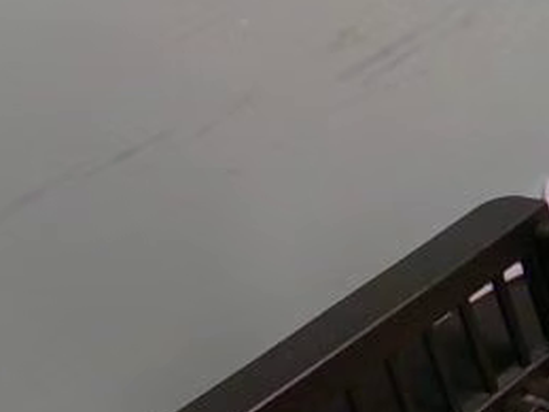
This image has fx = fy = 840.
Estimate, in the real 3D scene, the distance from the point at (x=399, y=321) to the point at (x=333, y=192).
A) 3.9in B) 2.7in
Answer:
A
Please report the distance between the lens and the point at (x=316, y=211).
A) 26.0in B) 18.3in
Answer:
B
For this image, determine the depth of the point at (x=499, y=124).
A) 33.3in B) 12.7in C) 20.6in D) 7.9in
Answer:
C
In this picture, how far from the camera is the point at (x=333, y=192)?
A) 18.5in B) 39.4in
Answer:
A
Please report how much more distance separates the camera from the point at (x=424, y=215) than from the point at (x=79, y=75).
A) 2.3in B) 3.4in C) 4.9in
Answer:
C
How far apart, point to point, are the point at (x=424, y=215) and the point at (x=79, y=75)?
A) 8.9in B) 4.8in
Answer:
A
